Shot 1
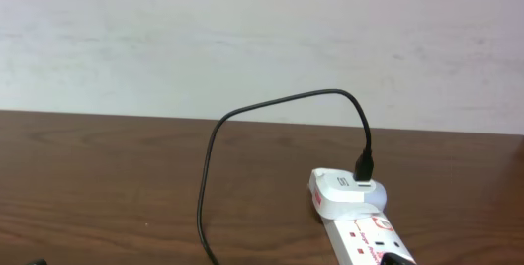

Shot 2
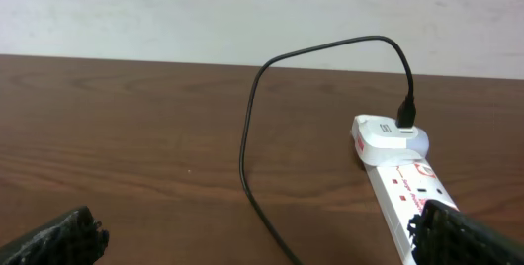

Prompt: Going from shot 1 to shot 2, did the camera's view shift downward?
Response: Yes

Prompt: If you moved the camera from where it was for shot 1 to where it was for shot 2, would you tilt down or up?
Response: Down

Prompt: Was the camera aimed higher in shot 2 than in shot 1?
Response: No

